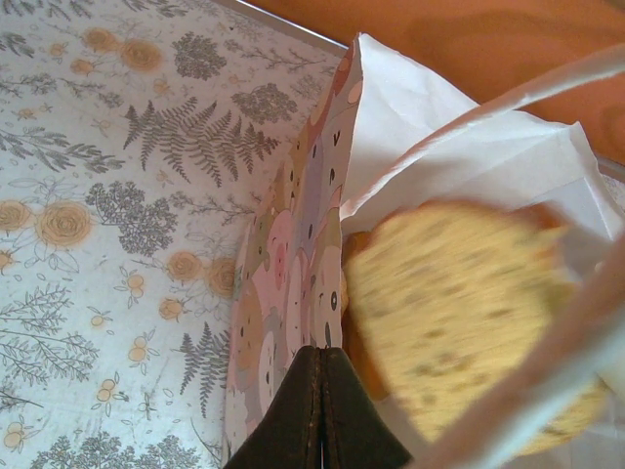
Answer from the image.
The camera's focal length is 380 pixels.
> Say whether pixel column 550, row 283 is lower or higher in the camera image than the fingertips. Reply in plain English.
Pixel column 550, row 283 is higher in the camera image.
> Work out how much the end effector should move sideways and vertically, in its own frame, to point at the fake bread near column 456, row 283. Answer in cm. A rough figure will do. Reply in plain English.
To line the gripper up with the fake bread near column 456, row 283 in its own frame, it should move 6 centimetres to the right and 2 centimetres down.
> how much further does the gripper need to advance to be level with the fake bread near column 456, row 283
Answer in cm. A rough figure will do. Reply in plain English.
Along the gripper's pointing direction, the fake bread near column 456, row 283 lies ahead of the fingertips by 7 centimetres.
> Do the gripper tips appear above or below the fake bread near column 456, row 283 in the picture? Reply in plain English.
The gripper tips appear below the fake bread near column 456, row 283 in the picture.
